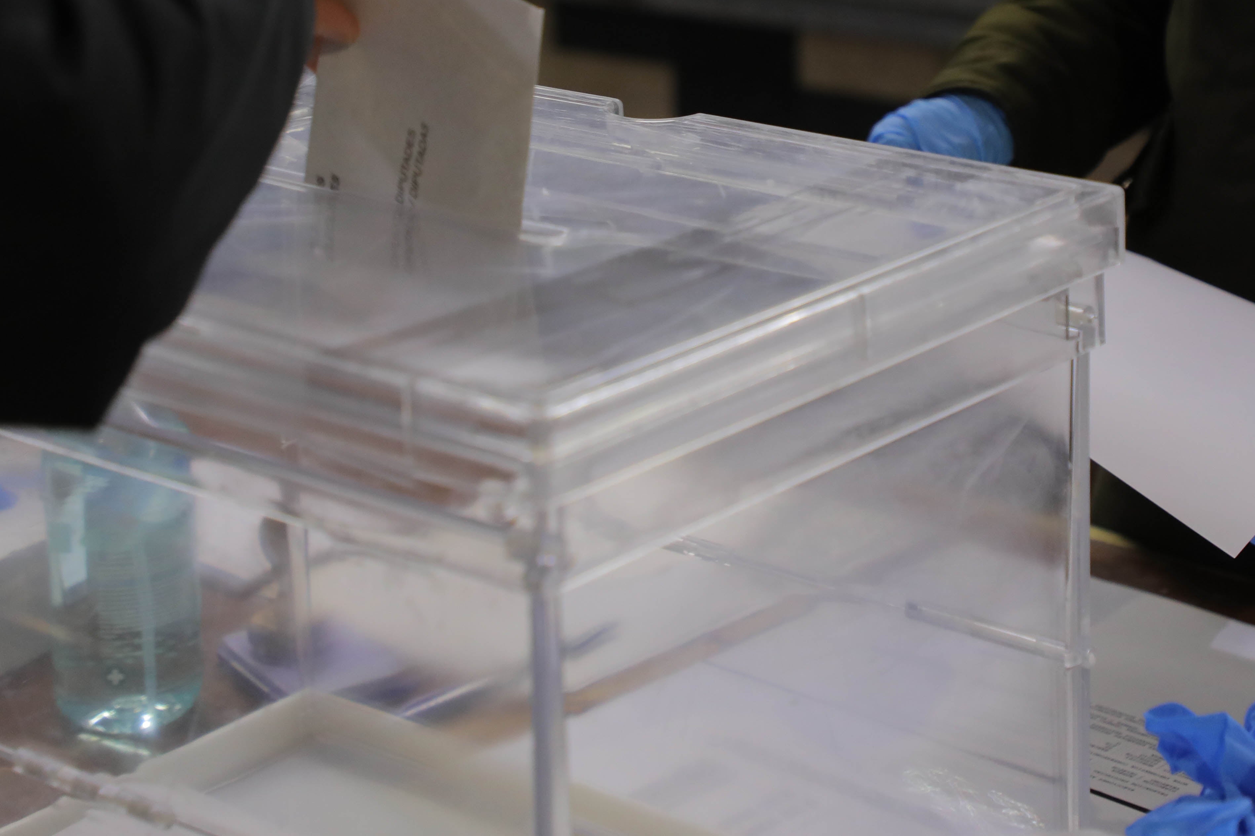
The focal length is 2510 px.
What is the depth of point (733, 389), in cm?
113.5
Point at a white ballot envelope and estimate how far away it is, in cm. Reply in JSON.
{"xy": [423, 80], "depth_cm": 126.4}
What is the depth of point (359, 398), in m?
1.105
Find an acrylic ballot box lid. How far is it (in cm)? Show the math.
Location: (617, 308)
Edge pixels: (131, 381), (1117, 250)
Size in the image = sqrt((1117 - 131)**2 + (381 - 250)**2) = 995 px
Physical size ~ 47.6 cm
Distance = focal length * physical size / size in the image = 2510 * 47.6 / 995 = 120.1 cm
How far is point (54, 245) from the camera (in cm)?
103.0
